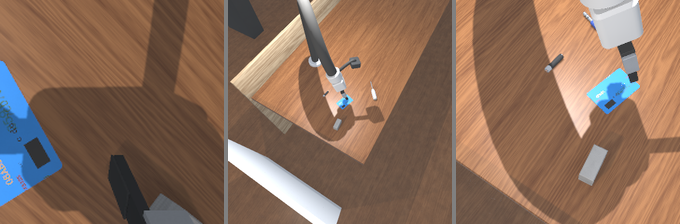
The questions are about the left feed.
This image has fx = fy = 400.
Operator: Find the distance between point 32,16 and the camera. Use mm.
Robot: 255
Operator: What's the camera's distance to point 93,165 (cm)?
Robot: 28.6
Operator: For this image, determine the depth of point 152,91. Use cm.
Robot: 29.5
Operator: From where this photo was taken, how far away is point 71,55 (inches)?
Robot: 10.6
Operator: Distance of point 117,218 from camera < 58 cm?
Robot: Yep.
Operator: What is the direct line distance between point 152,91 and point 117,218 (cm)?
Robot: 9.5
